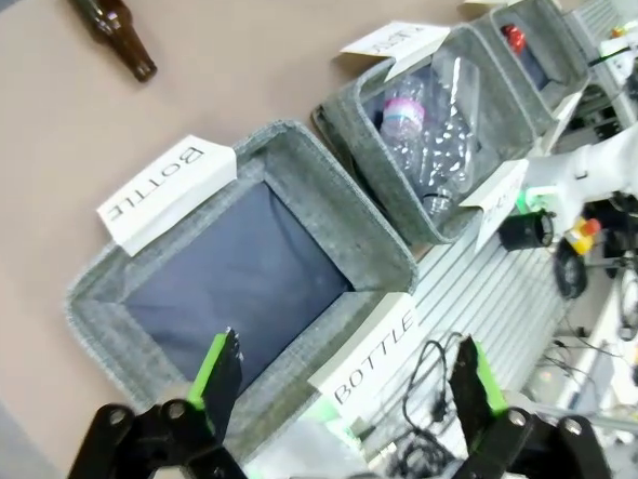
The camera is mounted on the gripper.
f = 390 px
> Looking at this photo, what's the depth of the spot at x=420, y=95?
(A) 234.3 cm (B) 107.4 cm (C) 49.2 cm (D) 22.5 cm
(C) 49.2 cm
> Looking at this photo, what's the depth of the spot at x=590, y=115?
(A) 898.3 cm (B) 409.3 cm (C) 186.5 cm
(C) 186.5 cm
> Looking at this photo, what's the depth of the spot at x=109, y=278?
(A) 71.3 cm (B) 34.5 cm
(B) 34.5 cm
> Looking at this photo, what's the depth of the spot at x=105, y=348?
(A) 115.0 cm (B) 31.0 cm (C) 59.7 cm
(B) 31.0 cm
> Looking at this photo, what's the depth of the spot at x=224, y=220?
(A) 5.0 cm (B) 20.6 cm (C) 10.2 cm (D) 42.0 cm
(D) 42.0 cm
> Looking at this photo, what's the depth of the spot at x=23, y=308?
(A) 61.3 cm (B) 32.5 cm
(B) 32.5 cm
